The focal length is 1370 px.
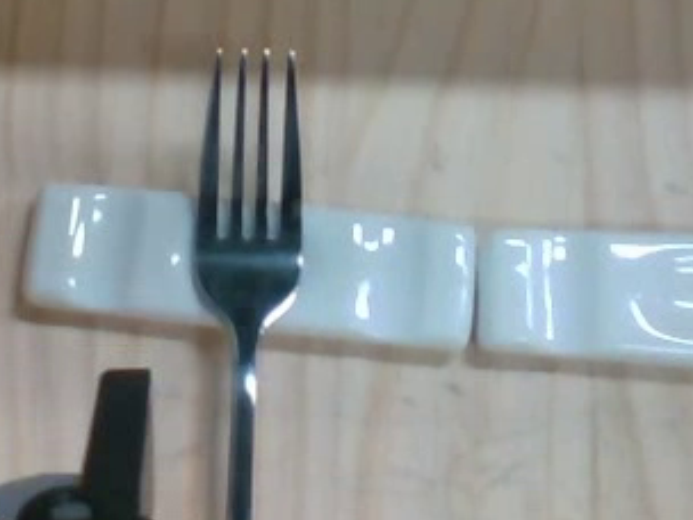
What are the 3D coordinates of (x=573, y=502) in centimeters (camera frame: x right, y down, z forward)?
(5.5, 6.0, 35.5)

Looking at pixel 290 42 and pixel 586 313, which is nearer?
pixel 586 313

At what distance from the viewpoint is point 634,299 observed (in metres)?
0.36

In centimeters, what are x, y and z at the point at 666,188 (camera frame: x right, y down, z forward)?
(8.5, -2.0, 37.8)

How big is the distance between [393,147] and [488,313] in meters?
0.05

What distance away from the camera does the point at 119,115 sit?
0.38 meters

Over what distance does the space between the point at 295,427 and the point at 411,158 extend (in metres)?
0.08

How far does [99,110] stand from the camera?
14.77 inches

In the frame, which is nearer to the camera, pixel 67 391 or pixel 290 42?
pixel 67 391

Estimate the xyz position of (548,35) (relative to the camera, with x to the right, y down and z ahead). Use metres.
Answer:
(0.056, -0.063, 0.388)

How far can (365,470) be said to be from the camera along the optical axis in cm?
35.3

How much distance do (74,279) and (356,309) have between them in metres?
0.07

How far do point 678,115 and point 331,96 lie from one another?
9.4 centimetres

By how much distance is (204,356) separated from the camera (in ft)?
1.18

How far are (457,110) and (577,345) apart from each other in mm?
72

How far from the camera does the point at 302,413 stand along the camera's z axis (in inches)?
14.02

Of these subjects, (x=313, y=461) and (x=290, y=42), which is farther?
(x=290, y=42)

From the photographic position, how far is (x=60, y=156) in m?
0.37

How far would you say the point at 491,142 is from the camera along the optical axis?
1.242ft

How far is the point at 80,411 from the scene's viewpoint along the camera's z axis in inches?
13.88
